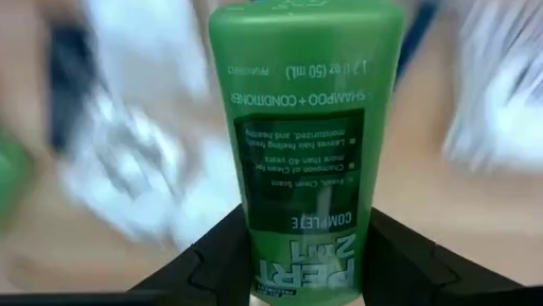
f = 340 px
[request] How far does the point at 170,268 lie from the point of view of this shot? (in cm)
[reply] That's 6.6 centimetres.
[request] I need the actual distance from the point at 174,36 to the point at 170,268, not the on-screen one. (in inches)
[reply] Straight line: 7.1 inches.
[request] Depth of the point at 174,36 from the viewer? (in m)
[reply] 0.216 metres or so.
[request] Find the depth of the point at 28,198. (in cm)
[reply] Roughly 29.4 centimetres.
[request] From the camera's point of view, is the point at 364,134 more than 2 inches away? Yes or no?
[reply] Yes.
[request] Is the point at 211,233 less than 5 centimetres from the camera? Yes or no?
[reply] No.
